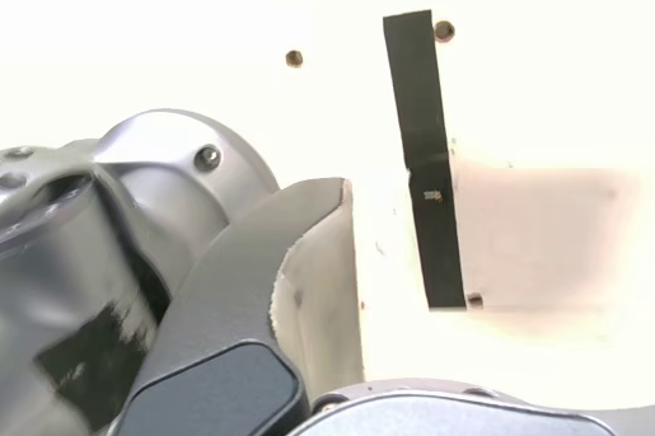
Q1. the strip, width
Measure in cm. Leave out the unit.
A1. 1.9

